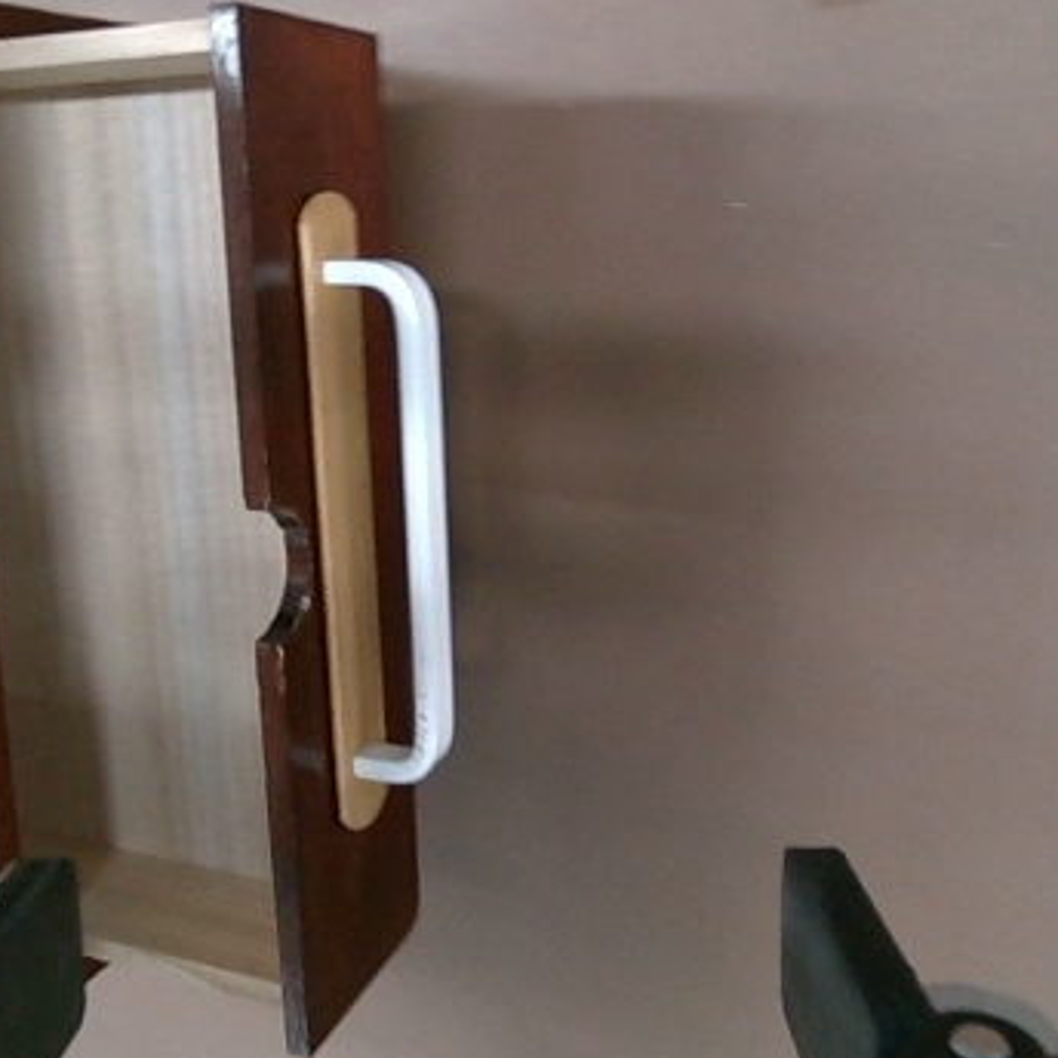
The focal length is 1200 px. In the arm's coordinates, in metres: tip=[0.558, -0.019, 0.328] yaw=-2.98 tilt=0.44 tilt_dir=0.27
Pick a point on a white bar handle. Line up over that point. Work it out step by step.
White bar handle: pixel (422, 509)
Going straight down, the gripper lands at: (831, 403)
Error right in the picture ≈ -0.102 m
Error up in the picture ≈ -0.017 m
Picture right, in the arm's axes = (cos(yaw), sin(yaw)) = (cos(-2.98), sin(-2.98)) = (-0.987, -0.161)
Picture up, in the arm's axes = (-sin(yaw), cos(yaw)) = (0.161, -0.987)
Move = error right * picture right + error up * picture up = -0.102 * (-0.987, -0.161) + (-0.017) * (0.161, -0.987) = (0.098, 0.033) m
Target = tip + move = (0.558, -0.019) + (0.098, 0.033) = (0.656, 0.014) m
Distance to move = sqrt(0.098^2 + 0.033^2) = 0.103 m
Lined up before the move (within 0.02 m)? 0.103 >= 0.02, so no
